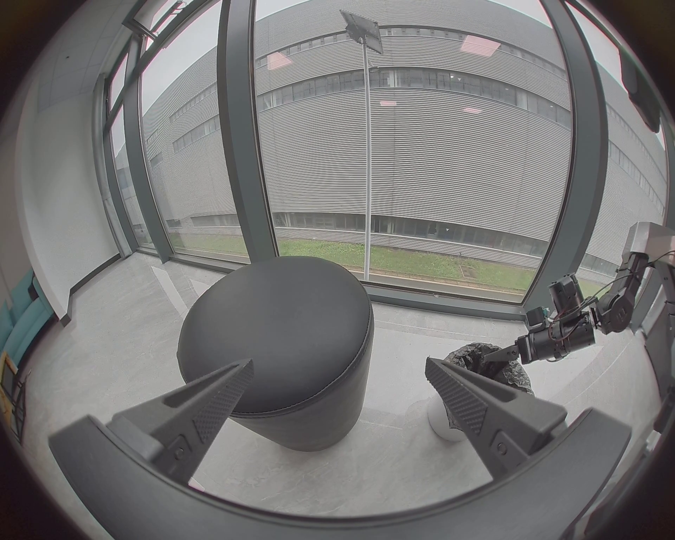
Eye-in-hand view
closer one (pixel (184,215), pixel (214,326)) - pixel (214,326)
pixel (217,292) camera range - 276 mm
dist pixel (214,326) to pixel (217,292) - 81 mm
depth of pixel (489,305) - 736 mm
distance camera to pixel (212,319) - 226 mm
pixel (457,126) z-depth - 475 mm
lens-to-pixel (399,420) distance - 439 mm
